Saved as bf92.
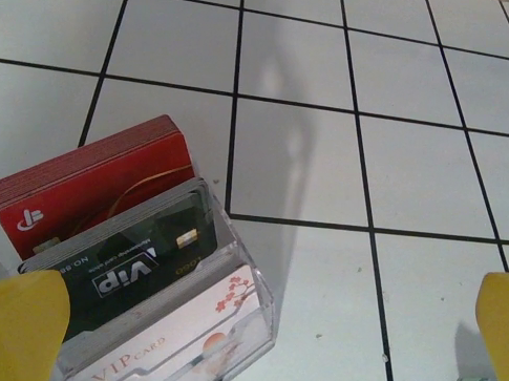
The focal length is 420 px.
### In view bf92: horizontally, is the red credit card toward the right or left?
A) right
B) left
B

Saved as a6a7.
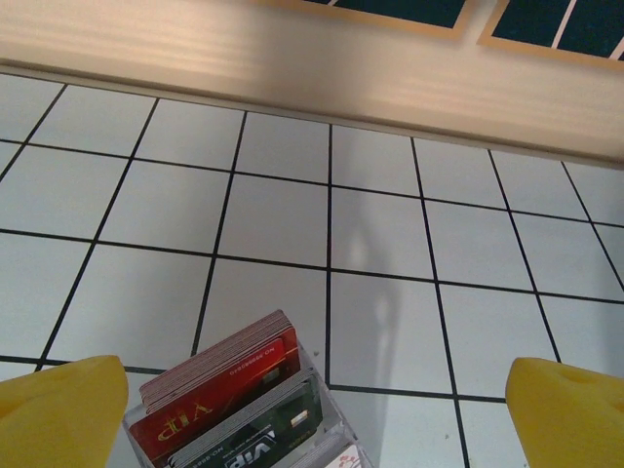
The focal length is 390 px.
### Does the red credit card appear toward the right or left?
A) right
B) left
B

